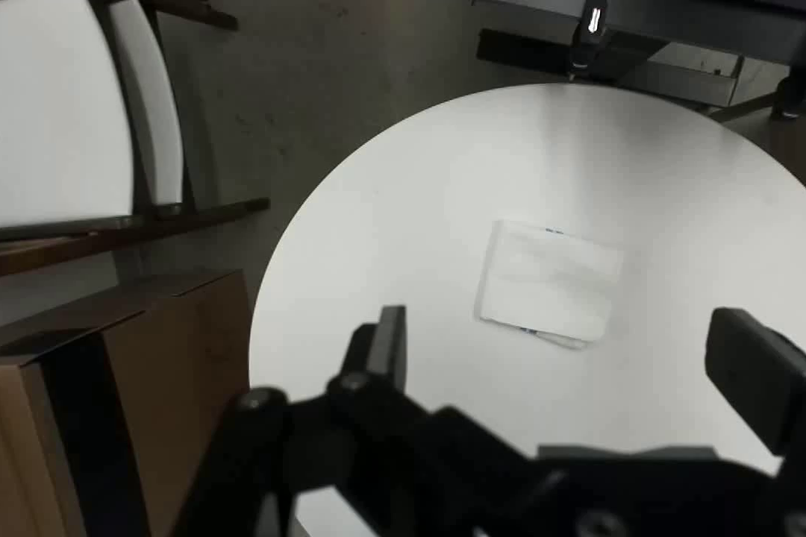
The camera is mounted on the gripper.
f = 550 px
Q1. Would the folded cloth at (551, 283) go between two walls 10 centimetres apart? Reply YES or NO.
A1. NO

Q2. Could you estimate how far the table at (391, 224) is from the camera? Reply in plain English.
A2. 77 centimetres from the camera.

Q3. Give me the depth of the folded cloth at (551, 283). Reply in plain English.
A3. The folded cloth at (551, 283) sits about 74 centimetres away.

